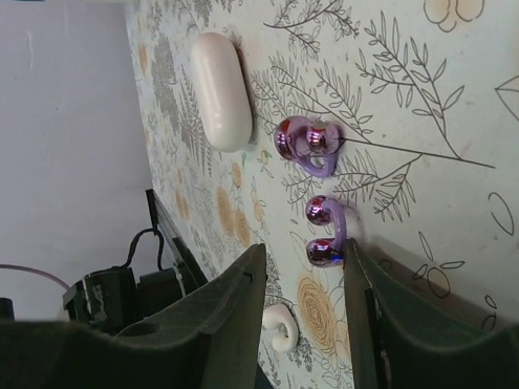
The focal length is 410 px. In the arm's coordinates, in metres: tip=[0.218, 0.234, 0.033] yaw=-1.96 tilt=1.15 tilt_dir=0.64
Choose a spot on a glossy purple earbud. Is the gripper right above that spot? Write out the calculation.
Glossy purple earbud: pixel (302, 139)
Going straight down, the gripper lands at: (332, 245)
Error right in the picture ≈ -0.024 m
Error up in the picture ≈ 0.035 m
Picture right, in the arm's axes = (cos(yaw), sin(yaw)) = (cos(-1.96), sin(-1.96)) = (-0.379, -0.925)
Picture up, in the arm's axes = (-sin(yaw), cos(yaw)) = (0.925, -0.379)
Move = error right × picture right + error up × picture up = -0.024 × (-0.379, -0.925) + 0.035 × (0.925, -0.379) = (0.041, 0.009) m
New position = tip + move = (0.218, 0.234) + (0.041, 0.009) = (0.259, 0.243) m
Distance to move = √(0.041² + 0.009²) = 0.042 m
Lined up (within 0.02 m)? 0.042 ≥ 0.02, so no
